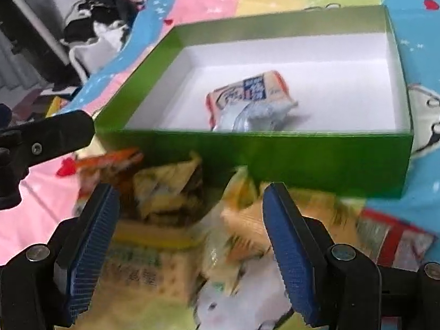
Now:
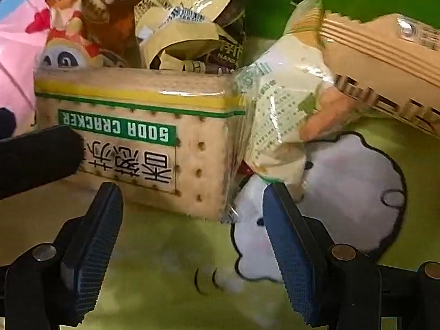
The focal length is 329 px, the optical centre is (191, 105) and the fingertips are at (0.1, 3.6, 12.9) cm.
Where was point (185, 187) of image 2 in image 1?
[165, 288]
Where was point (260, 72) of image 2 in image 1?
[206, 225]
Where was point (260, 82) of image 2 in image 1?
[206, 230]
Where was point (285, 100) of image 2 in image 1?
[222, 239]
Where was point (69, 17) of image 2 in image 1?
[92, 182]
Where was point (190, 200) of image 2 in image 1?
[169, 295]
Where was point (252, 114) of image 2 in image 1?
[202, 248]
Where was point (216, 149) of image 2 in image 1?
[182, 269]
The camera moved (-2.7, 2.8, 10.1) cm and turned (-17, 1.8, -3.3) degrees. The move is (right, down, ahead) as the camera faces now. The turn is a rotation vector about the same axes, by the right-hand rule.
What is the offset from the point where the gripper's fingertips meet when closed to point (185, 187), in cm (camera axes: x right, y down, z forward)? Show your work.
Match in image 1: (165, 288)
Lens distortion: too large to triangulate
Depth ≈ 12.9 cm
Right of the camera = (x - centre x) * depth / focal length = (185 - 191) * 12.9 / 329 = -0.2 cm
Down from the camera = (y - centre y) * depth / focal length = (187 - 105) * 12.9 / 329 = 3.2 cm
From the fingertips = (right, down, depth) - fingertips = (-0.2, 3.2, 12.9) - (0.1, 3.6, 12.9) = (-0.3, -0.4, 0.0) cm
Between the fingers? yes
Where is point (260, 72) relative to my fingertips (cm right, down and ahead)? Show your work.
Match in image 1: (206, 225)
Lens distortion: small
Corrected for the turn = (206, 225) rotated by (17, -1.8, 3.3) degrees = (191, 123)
Disparity in x = 191 - 260 = -69 px
Pixels from centre = 191 - 191 = 0 px
Depth = (focal length * move right - pixels from centre * move ahead) / disparity = (329 * (-2.7) - 0 * 10.1) / (-69) = (-888.3 - 0) / (-69) = -888.3 / (-69) = 12.9 cm
Right of the camera = (x - centre x) * depth / focal length = (260 - 191) * 12.9 / 329 = 2.7 cm
Down from the camera = (y - centre y) * depth / focal length = (72 - 105) * 12.9 / 329 = -1.3 cm
From the fingertips = (right, down, depth) - fingertips = (2.7, -1.3, 12.9) - (0.1, 3.6, 12.9) = (2.6, -4.9, 0.0) cm
Between the fingers? no
